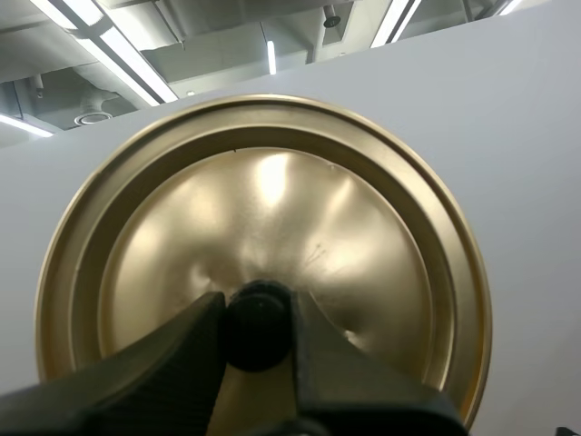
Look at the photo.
Prompt: What's the range from the camera to point (372,119) in m?
Response: 0.47 m

Prompt: What's the range from the camera to point (66,94) in m?
Response: 3.28 m

Prompt: What's the range from the camera to point (14,350) in m?
Response: 0.47 m

Prompt: What's the range from the camera to point (366,103) in m?
Response: 0.47 m

Prompt: What's the range from the camera to point (335,33) in m?
Response: 3.35 m

